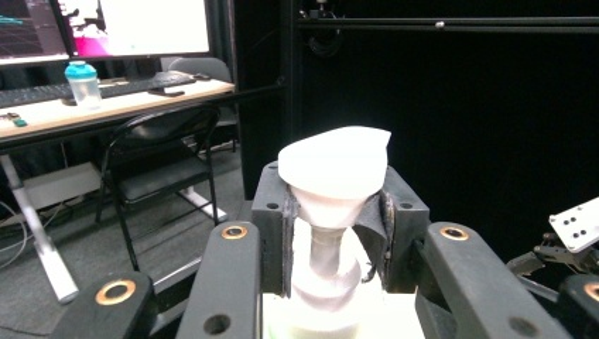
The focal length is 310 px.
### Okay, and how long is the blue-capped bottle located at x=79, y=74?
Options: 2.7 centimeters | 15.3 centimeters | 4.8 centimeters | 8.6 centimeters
15.3 centimeters

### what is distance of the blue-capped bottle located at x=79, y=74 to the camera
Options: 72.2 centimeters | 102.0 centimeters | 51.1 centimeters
102.0 centimeters

